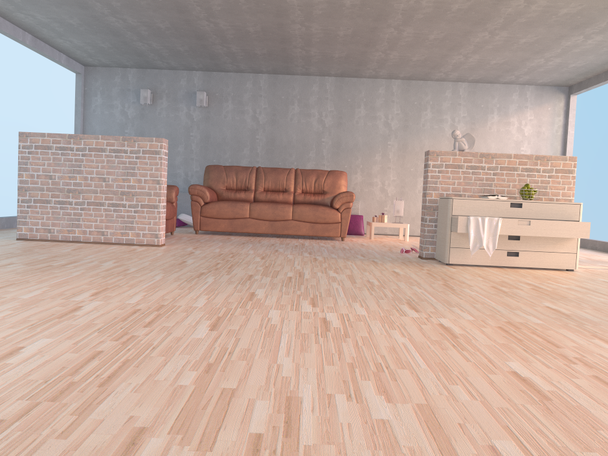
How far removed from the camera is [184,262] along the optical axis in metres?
4.48

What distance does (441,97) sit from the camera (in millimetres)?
9113

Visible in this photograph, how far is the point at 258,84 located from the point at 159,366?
7822 millimetres

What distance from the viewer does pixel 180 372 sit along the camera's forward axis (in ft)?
5.69

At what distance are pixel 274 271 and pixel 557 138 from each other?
6721 mm

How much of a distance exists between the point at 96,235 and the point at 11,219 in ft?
7.13

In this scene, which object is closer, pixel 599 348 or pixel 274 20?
pixel 599 348

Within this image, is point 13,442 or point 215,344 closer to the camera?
point 13,442

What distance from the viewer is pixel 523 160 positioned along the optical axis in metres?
5.53

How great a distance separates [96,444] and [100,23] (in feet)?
21.3

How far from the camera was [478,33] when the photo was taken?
21.2 ft

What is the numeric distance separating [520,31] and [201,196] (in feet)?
14.0

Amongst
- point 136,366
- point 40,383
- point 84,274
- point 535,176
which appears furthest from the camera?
point 535,176

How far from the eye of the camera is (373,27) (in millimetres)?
6415

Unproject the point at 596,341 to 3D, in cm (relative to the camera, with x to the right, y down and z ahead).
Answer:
(123, 48, 244)

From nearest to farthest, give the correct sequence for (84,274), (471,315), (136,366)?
1. (136,366)
2. (471,315)
3. (84,274)

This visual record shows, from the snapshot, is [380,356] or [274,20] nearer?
[380,356]

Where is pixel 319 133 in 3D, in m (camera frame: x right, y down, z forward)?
(0.25, -1.51, 9.15)

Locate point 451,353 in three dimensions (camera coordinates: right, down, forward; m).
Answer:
(0.54, 0.46, 2.11)

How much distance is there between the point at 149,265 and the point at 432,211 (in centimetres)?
277

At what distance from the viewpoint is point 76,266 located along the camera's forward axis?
12.9 feet

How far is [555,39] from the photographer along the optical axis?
6.60m

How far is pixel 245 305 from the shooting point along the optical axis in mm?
2842
